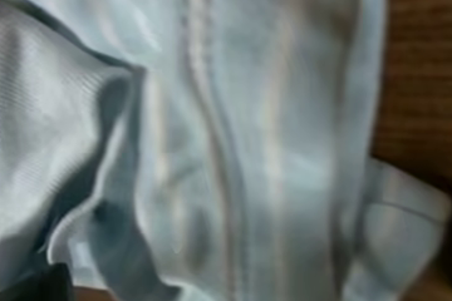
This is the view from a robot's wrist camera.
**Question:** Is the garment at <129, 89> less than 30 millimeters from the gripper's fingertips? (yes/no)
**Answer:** No

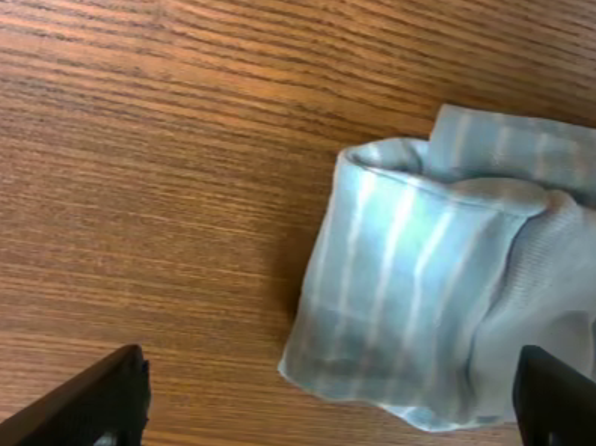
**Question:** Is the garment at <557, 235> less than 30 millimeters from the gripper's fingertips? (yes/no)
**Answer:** No

